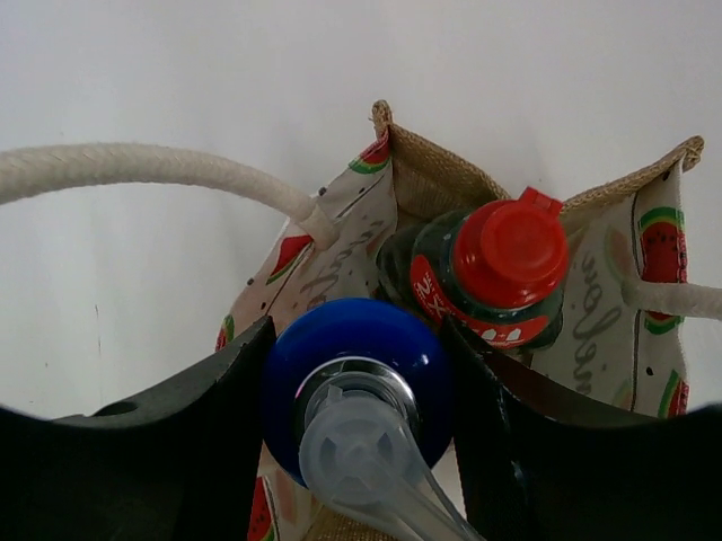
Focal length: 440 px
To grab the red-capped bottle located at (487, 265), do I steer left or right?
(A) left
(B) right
B

